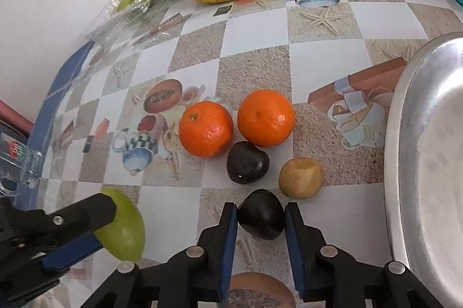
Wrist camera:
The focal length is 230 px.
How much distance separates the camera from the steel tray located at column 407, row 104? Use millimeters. 106 mm.
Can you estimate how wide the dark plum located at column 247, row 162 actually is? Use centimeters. 2.6 cm.
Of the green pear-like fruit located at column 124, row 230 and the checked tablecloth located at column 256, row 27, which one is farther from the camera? The checked tablecloth.
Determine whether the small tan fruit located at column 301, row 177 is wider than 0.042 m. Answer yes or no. No.
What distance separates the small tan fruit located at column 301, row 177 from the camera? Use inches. 4.7 in.
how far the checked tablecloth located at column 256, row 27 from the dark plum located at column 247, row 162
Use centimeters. 14.8 cm.
